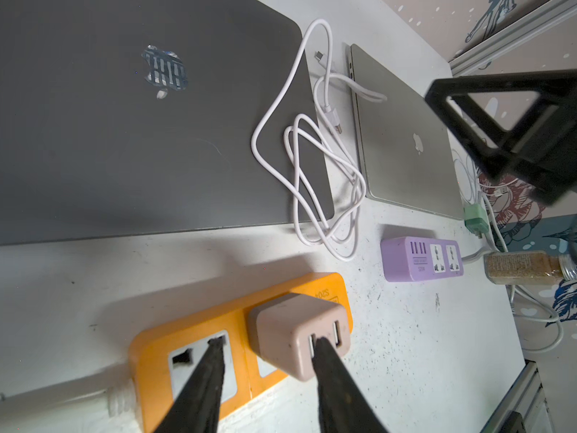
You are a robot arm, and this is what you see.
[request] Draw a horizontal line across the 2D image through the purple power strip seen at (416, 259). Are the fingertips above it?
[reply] No.
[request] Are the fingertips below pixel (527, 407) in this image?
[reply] No.
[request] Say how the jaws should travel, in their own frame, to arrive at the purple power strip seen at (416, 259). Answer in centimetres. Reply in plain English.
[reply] In the end effector's frame, the offset from the fingertips to the purple power strip seen at (416, 259) is 17.5 cm right, 8.6 cm down and 16.7 cm forward.
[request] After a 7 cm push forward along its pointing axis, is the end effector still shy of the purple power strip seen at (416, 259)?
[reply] yes
